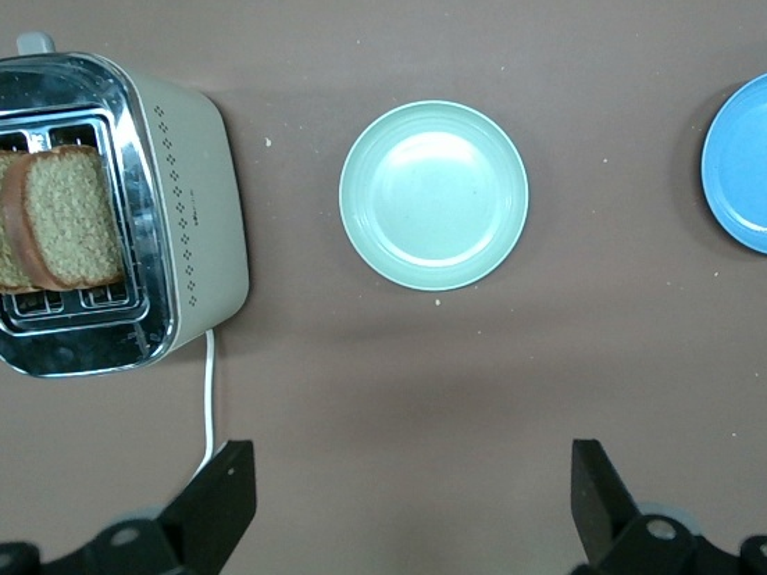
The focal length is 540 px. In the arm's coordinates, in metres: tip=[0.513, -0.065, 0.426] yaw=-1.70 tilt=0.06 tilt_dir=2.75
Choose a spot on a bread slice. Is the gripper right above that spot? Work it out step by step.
Bread slice: pixel (57, 203)
Spot straight below the gripper: (445, 248)
Gap right in the image ≈ -0.275 m
Gap up in the image ≈ 0.067 m
Image right, in the arm's axes = (cos(yaw), sin(yaw)) = (cos(-1.70), sin(-1.70)) = (-0.129, -0.992)
Image up, in the arm's axes = (-sin(yaw), cos(yaw)) = (0.992, -0.129)
Move = gap right * image right + gap up * image up = -0.275 * (-0.129, -0.992) + 0.067 * (0.992, -0.129) = (0.102, 0.264) m
Goal = tip + move = (0.513, -0.065) + (0.102, 0.264) = (0.615, 0.199) m
Length of the move = sqrt(0.102^2 + 0.264^2) = 0.283 m
Lined up (within 0.02 m)? 0.283 >= 0.02, so no
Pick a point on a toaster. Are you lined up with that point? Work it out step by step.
Toaster: pixel (156, 131)
Spot straight below the gripper: (445, 248)
Gap right in the image ≈ -0.225 m
Gap up in the image ≈ 0.121 m
Image right, in the arm's axes = (cos(yaw), sin(yaw)) = (cos(-1.70), sin(-1.70)) = (-0.129, -0.992)
Image up, in the arm's axes = (-sin(yaw), cos(yaw)) = (0.992, -0.129)
Move = gap right * image right + gap up * image up = -0.225 * (-0.129, -0.992) + 0.121 * (0.992, -0.129) = (0.149, 0.208) m
Goal = tip + move = (0.513, -0.065) + (0.149, 0.208) = (0.662, 0.143) m
Length of the move = sqrt(0.149^2 + 0.208^2) = 0.256 m
Lined up (within 0.02 m)? 0.256 >= 0.02, so no
